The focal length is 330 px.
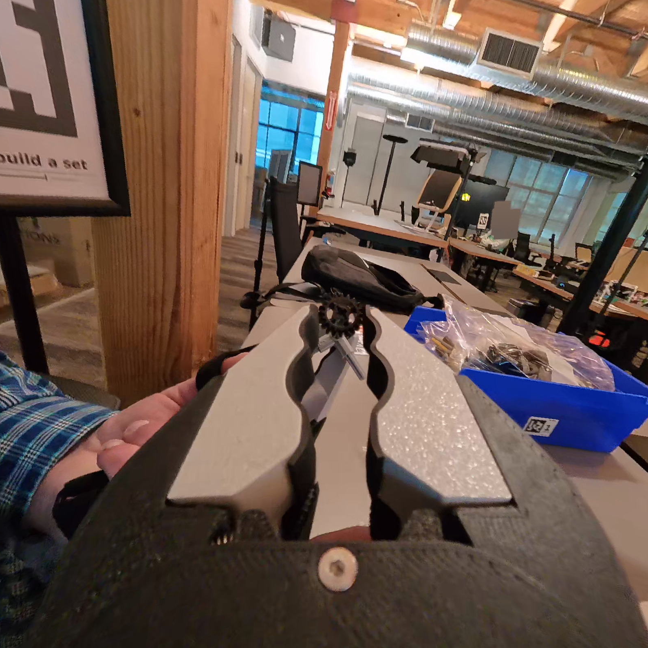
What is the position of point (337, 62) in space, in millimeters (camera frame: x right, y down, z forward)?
(199, -3287, 4398)

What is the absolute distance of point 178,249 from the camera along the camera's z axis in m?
0.597

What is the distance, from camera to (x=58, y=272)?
243.5 cm

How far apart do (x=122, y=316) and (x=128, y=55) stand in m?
0.406

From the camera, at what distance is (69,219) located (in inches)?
93.12

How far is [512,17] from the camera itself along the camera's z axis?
418.2cm

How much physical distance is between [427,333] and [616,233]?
762 millimetres

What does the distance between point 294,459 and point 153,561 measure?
0.029 m

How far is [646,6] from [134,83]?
5.706 metres

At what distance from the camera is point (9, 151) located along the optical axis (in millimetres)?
405

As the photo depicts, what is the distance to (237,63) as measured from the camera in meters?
4.511

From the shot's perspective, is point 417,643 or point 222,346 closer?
point 417,643

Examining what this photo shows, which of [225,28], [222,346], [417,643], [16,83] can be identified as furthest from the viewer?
[222,346]

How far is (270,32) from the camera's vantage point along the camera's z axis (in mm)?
5201

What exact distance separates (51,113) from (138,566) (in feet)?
1.791

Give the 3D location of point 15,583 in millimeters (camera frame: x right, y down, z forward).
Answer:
(-221, 189, 237)

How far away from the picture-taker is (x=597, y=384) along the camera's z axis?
429 millimetres

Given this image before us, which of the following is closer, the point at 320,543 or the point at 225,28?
the point at 320,543

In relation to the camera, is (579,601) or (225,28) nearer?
(579,601)

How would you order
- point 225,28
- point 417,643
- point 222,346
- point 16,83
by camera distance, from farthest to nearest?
point 222,346 → point 225,28 → point 16,83 → point 417,643

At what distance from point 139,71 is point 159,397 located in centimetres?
52.1

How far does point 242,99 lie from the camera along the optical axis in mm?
4847

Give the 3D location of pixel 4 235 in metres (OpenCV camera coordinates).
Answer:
(-0.395, -0.105, 0.440)
